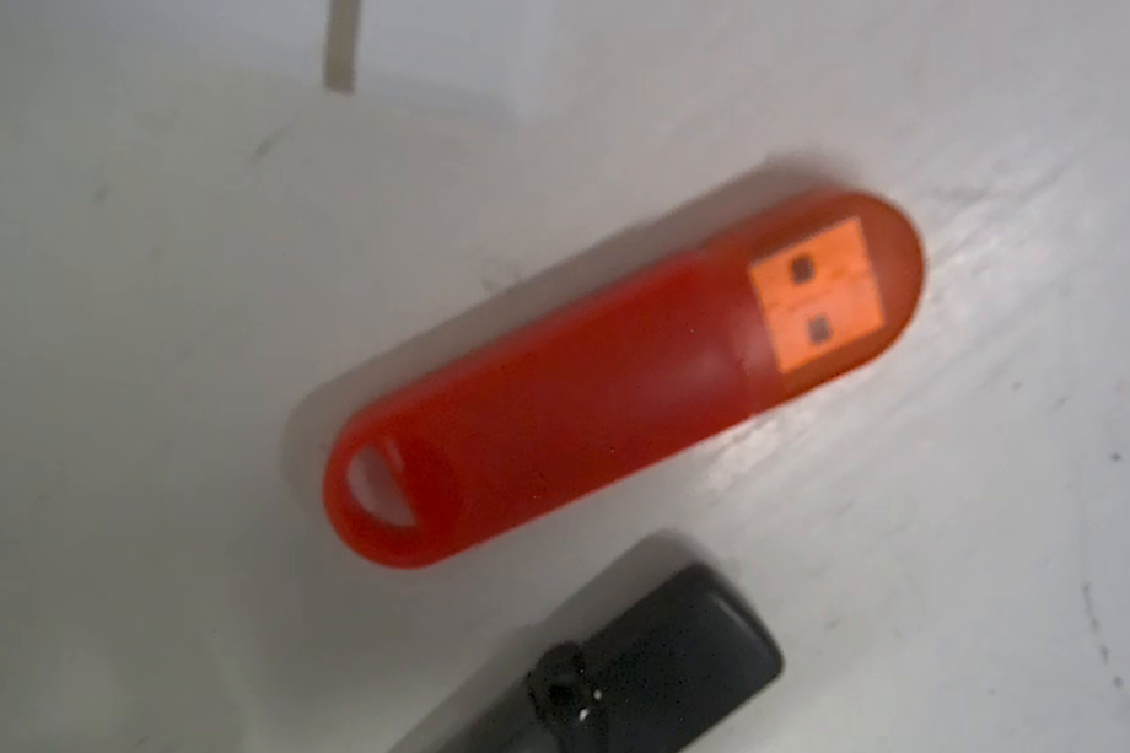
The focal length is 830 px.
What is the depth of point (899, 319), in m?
0.082
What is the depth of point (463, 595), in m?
0.100
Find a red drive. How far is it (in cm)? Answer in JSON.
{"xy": [738, 323], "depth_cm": 8.0}
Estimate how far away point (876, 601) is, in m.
0.104
